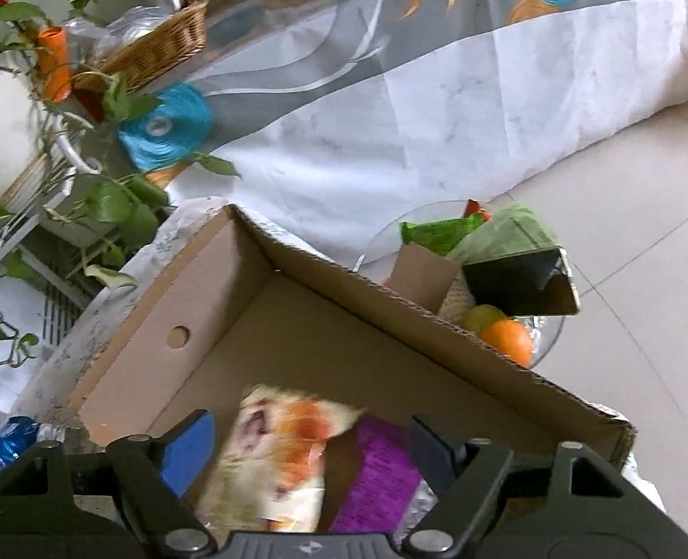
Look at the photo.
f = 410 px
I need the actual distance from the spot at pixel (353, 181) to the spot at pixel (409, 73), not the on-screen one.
About 17.0cm.

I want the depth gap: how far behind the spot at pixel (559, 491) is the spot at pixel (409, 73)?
About 41.5cm.

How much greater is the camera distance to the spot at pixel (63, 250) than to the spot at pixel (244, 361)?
About 30.8cm.

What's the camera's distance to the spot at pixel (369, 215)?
About 61.7cm.

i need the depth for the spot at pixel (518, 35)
About 47.9cm.

